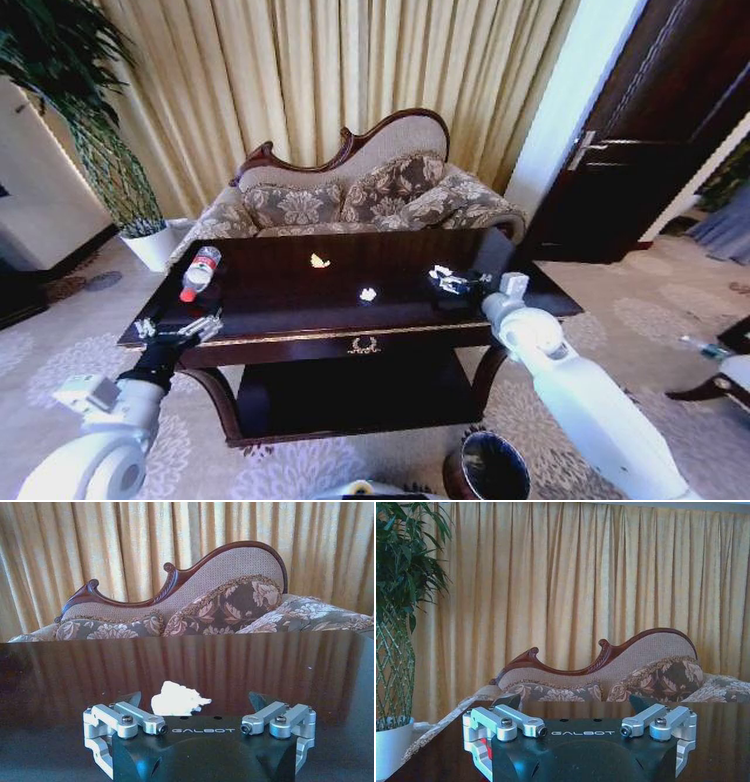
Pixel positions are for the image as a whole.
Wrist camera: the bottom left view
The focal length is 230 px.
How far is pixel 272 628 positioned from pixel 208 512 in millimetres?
1408

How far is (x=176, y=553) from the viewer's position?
204.8cm

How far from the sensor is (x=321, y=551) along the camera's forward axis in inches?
79.31

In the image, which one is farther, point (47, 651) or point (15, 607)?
point (15, 607)

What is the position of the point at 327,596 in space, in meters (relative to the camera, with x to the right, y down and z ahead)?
(1.292, -0.420, 2.043)

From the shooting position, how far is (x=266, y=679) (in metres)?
0.31

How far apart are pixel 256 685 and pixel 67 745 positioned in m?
0.22

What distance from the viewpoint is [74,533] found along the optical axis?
6.655ft

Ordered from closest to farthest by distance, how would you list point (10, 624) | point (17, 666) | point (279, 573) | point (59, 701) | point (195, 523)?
1. point (59, 701)
2. point (17, 666)
3. point (279, 573)
4. point (195, 523)
5. point (10, 624)

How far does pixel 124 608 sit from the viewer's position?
5.420ft

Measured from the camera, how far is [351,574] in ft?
6.76

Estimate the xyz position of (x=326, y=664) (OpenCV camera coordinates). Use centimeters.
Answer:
(20.9, 3.2, 33.6)

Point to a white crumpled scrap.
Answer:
[174, 699]

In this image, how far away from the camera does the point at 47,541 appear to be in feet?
6.76

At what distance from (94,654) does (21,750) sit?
230mm

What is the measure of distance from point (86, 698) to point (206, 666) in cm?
17.5

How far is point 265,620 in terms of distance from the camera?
113.4cm

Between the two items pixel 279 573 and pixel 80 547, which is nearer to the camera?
pixel 279 573
